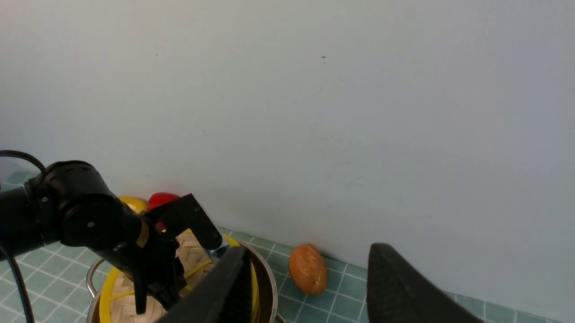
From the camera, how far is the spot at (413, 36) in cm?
46.7 cm
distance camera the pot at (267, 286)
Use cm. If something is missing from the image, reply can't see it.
65.0 cm
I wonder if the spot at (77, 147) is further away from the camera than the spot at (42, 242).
Yes
